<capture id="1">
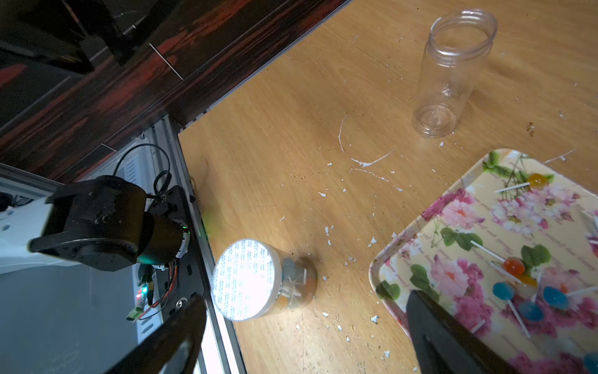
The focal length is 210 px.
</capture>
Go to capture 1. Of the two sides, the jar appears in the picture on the right.
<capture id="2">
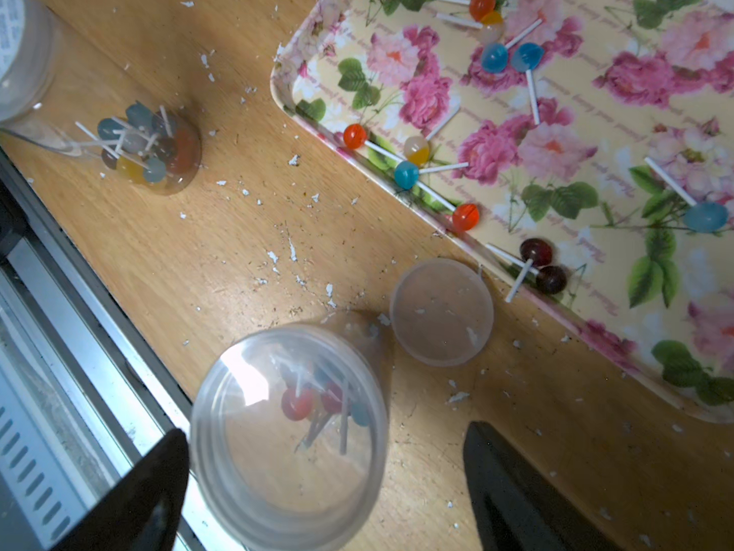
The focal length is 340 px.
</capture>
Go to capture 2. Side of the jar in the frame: left.
